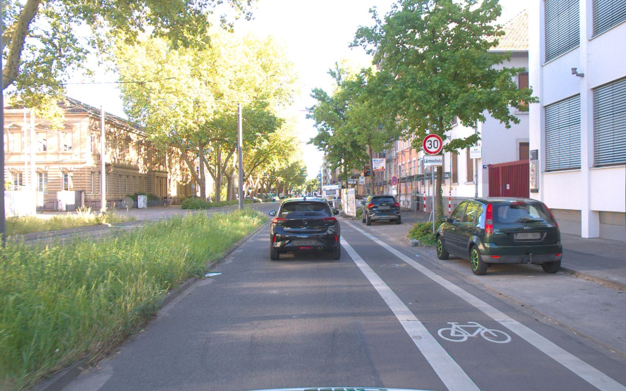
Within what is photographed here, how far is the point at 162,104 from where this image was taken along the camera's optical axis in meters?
56.6

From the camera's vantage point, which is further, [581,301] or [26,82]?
[26,82]

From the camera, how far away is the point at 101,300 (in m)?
5.73

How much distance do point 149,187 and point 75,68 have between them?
5505 centimetres

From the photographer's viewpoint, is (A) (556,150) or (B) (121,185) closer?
(A) (556,150)

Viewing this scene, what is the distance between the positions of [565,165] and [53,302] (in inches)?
656

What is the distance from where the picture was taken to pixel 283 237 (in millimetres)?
11884

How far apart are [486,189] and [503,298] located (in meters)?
18.4

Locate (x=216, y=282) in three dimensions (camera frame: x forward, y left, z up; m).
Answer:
(9.25, 1.78, -1.51)

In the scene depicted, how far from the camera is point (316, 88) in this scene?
5644cm

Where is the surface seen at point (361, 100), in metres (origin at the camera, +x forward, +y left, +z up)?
(16.99, -1.41, 2.83)

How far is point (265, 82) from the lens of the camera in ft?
218

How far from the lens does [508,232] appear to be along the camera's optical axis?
9831mm

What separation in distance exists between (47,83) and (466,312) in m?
24.3

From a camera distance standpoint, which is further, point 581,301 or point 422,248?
point 422,248

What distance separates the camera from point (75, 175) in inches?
2260

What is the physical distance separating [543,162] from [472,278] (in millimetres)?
10806

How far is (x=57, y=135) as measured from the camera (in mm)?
57336

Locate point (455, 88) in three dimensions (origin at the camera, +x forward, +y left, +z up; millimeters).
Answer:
(15306, -3991, 2893)

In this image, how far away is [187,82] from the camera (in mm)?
59049

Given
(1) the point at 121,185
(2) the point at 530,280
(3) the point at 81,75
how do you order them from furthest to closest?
(1) the point at 121,185 > (3) the point at 81,75 > (2) the point at 530,280

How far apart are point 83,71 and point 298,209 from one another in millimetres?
19220

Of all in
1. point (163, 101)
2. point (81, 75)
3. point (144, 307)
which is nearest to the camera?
point (144, 307)
